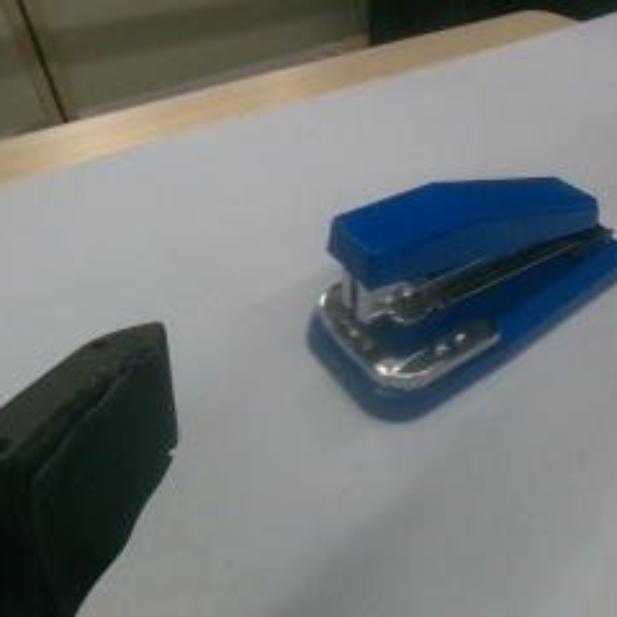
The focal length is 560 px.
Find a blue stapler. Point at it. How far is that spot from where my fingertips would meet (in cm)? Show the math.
Where the fingertips would meet: pixel (420, 345), depth ≈ 11.4 cm
Blue stapler: pixel (476, 258), depth ≈ 18.2 cm
Ahead = object depth - fingertip depth = 18.2 - 11.4 = 6.8 cm
Right of the fingertips ≈ 2.4 cm
Down from the fingertips ≈ -2.4 cm
Straight-line distance = √(ahead² + right² + down²) = √(6.8² + 2.4² + (-2.4)²) = 7.6 cm
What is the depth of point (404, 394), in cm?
17.8
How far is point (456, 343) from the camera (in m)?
0.185
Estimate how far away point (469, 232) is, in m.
0.172
